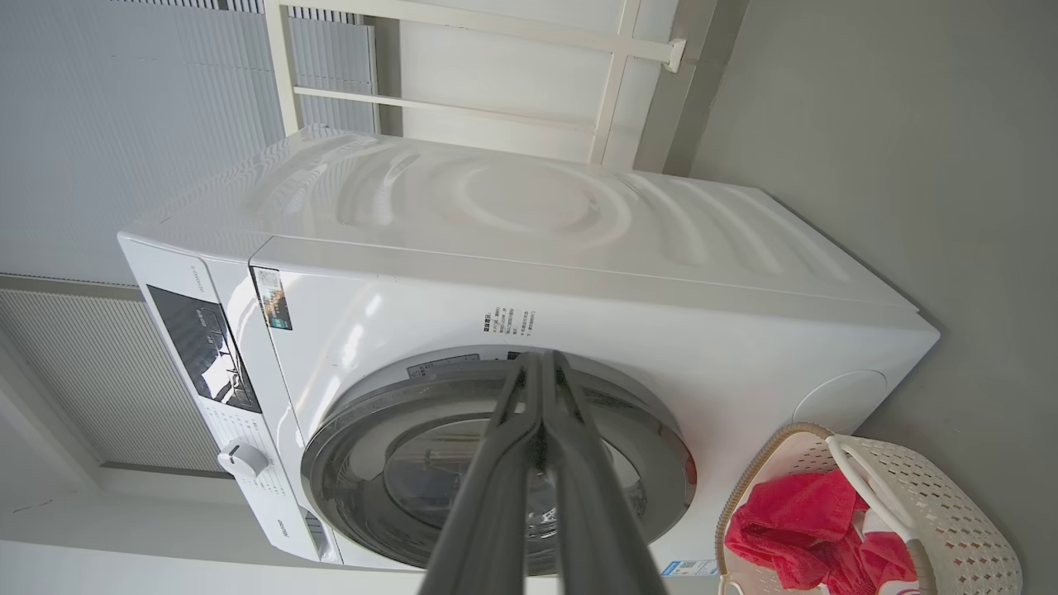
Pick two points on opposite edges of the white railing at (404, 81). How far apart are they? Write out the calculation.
True span ≈ 84.4 cm
Endpoints: (276, 81), (621, 81)
Span in pixels = 621 - 276 = 345 px
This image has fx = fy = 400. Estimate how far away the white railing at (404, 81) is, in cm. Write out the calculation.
Depth = focal length · true span / span in pixels = 400 · 84.4 / 345 = 97.9 cm
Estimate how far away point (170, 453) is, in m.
1.86
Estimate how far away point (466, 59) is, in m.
1.07
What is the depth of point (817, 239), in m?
0.55
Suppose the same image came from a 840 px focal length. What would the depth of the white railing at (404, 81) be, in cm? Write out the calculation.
Depth = focal length · true span / span in pixels = 840 · 84.4 / 345 = 205.5 cm
